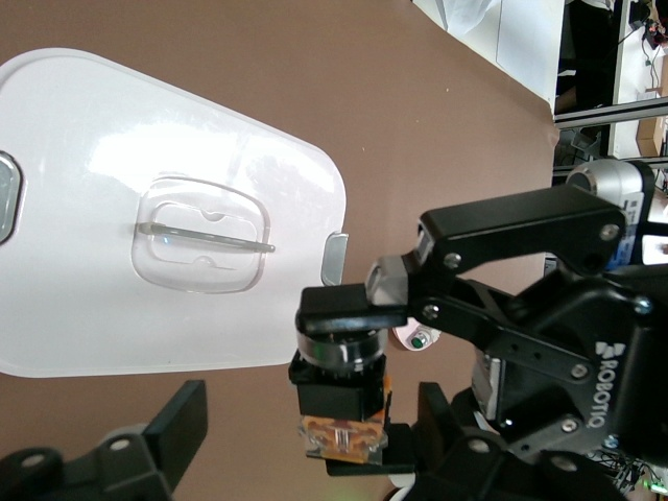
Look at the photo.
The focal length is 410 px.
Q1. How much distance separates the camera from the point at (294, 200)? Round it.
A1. ~16 in

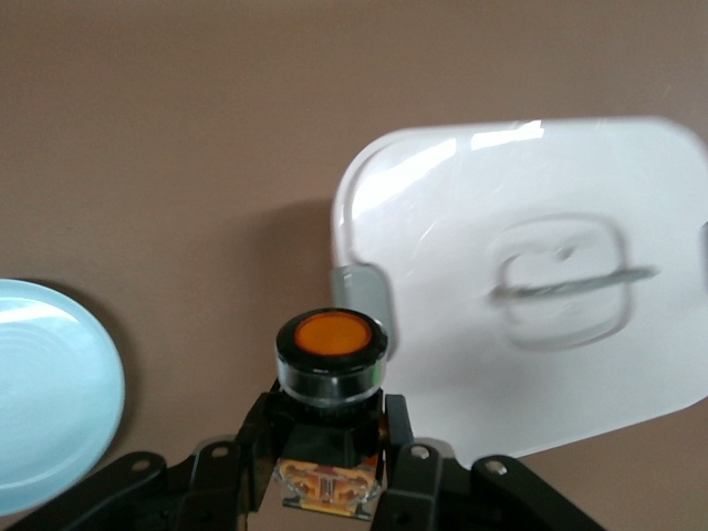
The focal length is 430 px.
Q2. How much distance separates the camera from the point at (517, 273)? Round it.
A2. ~12 in

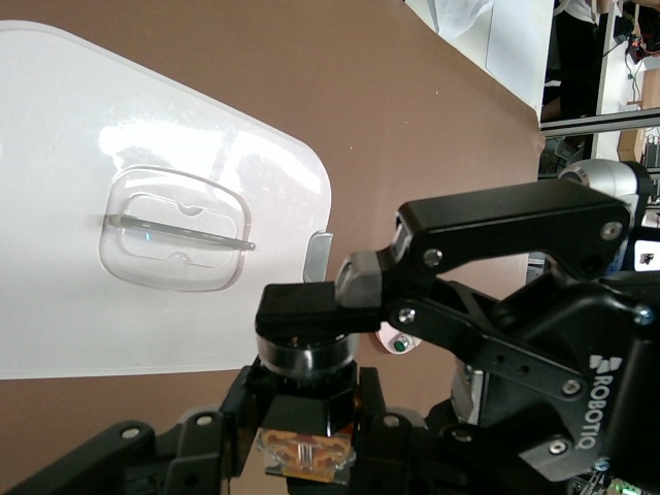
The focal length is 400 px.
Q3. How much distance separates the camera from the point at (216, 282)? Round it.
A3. ~14 in

